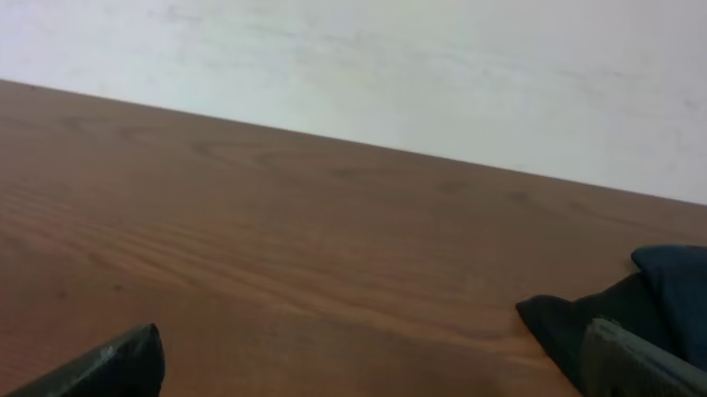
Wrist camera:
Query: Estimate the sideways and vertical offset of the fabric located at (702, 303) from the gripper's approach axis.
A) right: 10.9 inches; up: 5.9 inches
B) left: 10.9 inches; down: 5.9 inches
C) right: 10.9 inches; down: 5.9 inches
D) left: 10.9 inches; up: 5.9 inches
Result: C) right: 10.9 inches; down: 5.9 inches
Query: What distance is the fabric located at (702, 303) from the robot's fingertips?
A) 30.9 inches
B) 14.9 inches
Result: B) 14.9 inches
